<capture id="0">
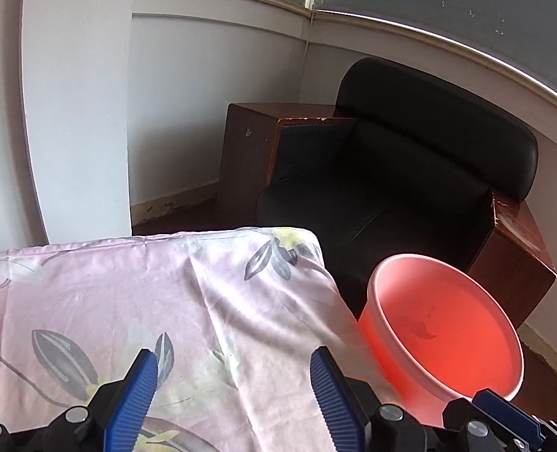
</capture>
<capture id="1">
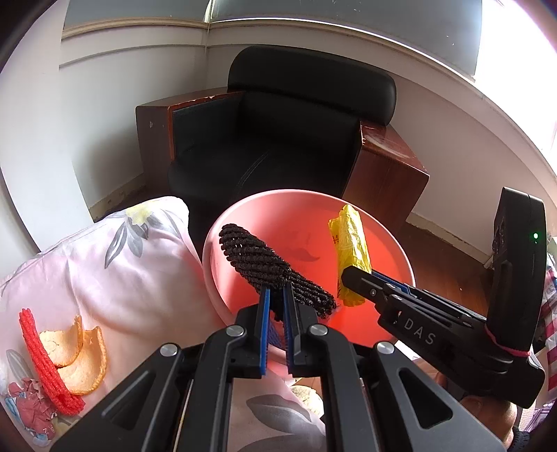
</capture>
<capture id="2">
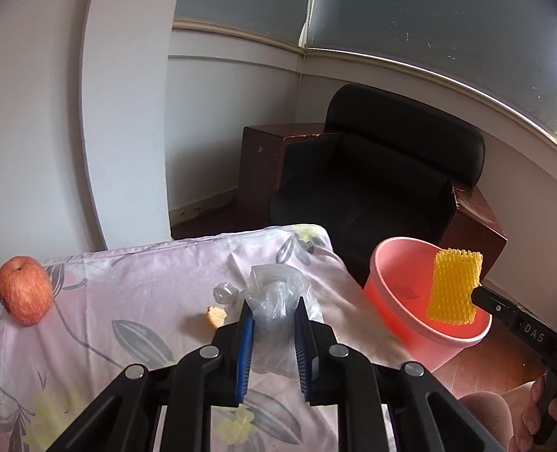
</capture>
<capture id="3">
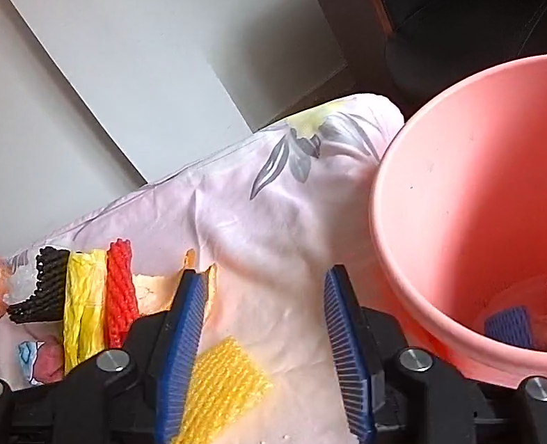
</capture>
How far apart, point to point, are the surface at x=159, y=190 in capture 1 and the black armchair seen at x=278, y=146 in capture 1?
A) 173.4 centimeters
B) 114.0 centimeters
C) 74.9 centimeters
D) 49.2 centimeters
D
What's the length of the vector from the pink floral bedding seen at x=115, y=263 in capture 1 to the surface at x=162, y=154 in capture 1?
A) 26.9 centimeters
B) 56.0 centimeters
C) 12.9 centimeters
B
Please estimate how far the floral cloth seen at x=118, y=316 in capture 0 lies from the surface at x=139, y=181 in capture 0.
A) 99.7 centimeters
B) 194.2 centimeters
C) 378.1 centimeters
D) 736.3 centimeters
A
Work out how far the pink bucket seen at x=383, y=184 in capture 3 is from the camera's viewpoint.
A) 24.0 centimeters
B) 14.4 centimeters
A
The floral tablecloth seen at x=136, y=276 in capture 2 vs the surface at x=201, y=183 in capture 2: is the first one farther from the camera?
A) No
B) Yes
A
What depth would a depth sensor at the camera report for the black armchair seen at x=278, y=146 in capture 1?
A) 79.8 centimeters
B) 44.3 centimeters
A
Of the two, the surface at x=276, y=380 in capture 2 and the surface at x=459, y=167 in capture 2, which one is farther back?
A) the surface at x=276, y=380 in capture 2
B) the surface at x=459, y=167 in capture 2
B
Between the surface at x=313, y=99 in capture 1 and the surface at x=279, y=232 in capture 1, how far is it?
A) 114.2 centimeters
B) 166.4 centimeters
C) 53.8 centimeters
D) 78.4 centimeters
D
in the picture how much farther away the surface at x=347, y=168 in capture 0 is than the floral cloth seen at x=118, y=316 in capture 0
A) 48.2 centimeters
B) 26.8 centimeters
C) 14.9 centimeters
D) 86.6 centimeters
D
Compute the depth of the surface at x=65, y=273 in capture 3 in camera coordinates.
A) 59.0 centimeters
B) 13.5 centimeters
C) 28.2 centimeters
C
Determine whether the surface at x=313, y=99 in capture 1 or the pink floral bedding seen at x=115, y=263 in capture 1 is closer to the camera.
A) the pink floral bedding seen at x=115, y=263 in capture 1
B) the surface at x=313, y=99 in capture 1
A
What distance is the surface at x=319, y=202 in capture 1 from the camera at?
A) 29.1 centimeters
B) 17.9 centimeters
A
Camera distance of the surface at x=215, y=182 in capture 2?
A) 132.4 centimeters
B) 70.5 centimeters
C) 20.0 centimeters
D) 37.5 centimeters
A
